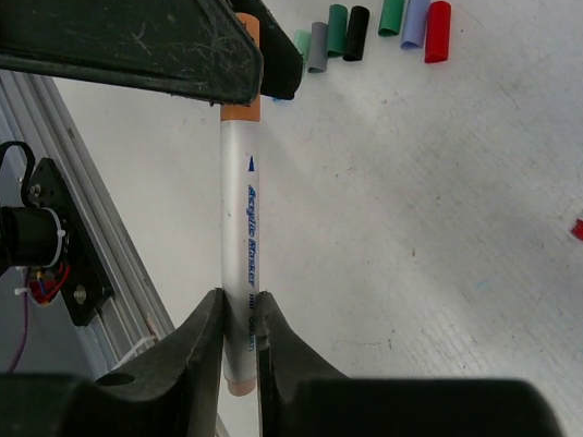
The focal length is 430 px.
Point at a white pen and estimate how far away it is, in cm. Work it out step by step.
Pixel: (239, 119)
Endpoints: (221, 245), (258, 245)
Span in the image = 258 - 221 = 37 px
Actual span ≈ 1.2 cm
Distance from the camera = focal length * actual span / span in the image = 430 * 1.2 / 37 = 13.9 cm
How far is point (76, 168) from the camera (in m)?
0.471
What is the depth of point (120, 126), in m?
0.421
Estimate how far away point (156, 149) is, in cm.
38.9
